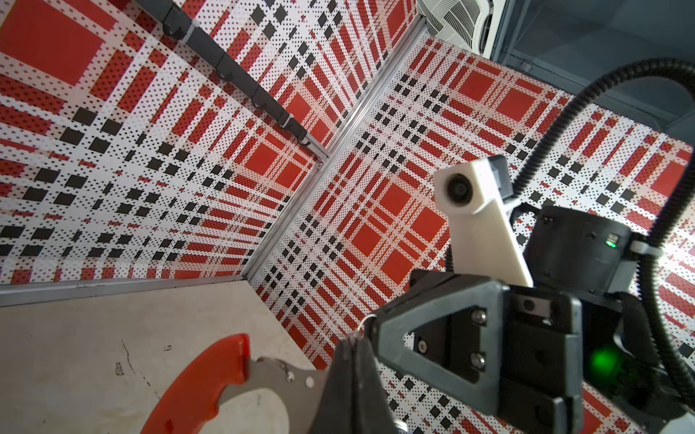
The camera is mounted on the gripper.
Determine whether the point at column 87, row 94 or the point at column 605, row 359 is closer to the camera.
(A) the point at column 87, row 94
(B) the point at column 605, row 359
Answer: (B) the point at column 605, row 359
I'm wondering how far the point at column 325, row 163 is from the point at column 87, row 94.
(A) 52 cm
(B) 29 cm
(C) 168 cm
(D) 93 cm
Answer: (A) 52 cm
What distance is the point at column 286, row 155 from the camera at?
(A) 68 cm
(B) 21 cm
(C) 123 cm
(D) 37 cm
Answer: (A) 68 cm
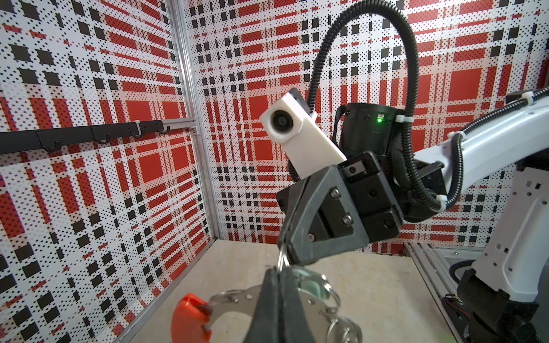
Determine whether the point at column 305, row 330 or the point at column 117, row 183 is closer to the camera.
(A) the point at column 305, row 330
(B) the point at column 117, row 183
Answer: (A) the point at column 305, row 330
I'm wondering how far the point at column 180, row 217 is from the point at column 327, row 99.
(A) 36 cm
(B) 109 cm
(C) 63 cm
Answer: (C) 63 cm
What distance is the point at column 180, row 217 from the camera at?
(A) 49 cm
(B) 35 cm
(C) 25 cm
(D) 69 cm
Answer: (D) 69 cm
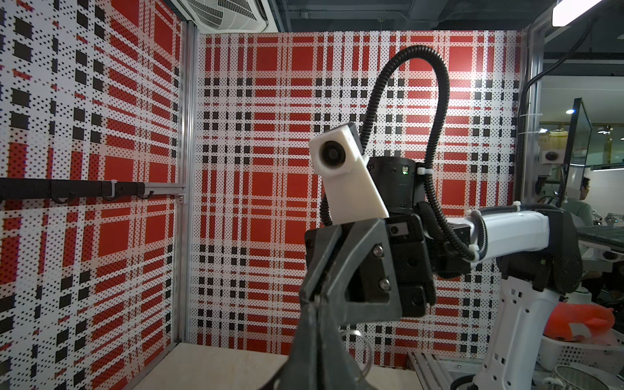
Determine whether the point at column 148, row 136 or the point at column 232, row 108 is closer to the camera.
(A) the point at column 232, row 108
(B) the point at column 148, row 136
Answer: (B) the point at column 148, row 136
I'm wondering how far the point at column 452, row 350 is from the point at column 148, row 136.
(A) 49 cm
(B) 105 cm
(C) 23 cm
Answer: (B) 105 cm
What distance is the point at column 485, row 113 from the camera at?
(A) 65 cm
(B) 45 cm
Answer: (A) 65 cm
